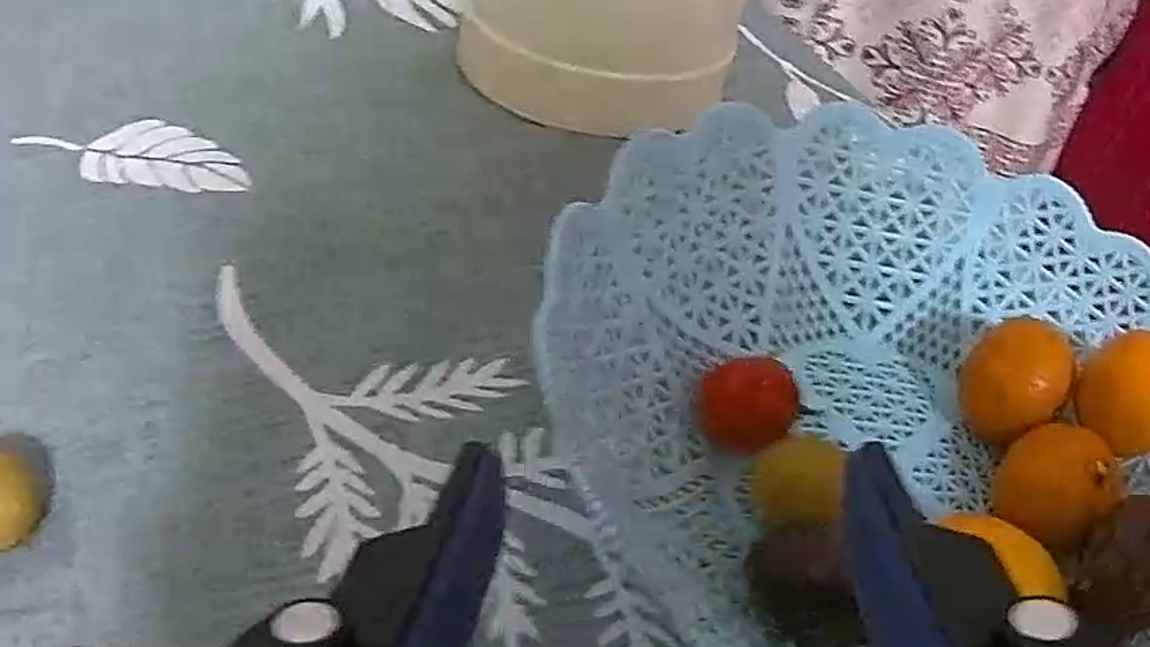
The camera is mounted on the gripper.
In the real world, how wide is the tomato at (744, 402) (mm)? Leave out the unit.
27
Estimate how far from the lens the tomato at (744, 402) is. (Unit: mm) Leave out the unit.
213
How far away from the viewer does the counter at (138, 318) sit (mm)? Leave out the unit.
207
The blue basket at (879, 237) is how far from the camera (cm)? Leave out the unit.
27.8
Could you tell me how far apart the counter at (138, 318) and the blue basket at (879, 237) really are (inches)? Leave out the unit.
9.4
